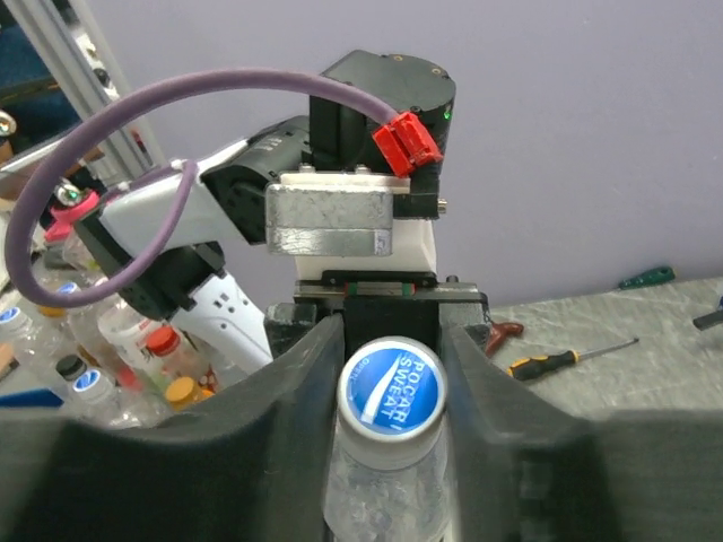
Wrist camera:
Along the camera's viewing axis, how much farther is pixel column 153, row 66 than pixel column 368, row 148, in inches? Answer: By about 15.0 inches.
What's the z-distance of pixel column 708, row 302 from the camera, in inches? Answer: It's roughly 27.2 inches from the lens.
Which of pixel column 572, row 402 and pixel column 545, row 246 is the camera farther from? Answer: Pixel column 545, row 246 is the farther one.
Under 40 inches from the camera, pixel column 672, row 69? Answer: Yes.
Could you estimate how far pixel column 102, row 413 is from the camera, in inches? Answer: About 25.1 inches from the camera.
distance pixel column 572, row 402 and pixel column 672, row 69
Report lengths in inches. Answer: Estimated: 17.5 inches.
